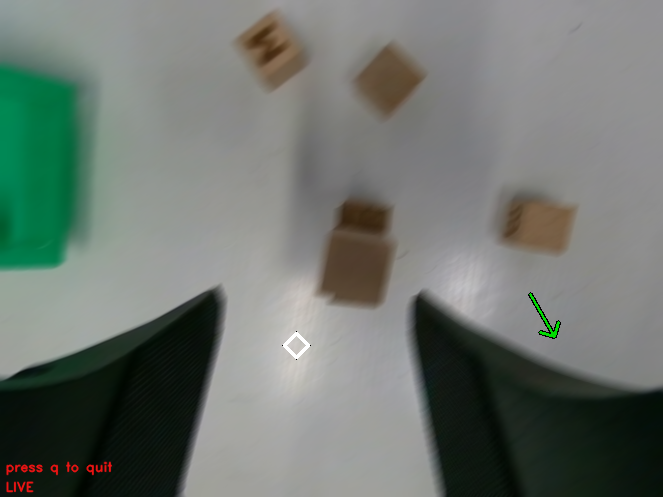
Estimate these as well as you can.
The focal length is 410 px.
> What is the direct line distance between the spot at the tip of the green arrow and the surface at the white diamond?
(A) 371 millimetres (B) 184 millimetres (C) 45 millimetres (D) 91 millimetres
(B) 184 millimetres
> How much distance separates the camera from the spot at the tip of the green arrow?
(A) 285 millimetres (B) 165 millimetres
(A) 285 millimetres
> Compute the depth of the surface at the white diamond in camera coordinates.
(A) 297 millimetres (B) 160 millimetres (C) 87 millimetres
(A) 297 millimetres
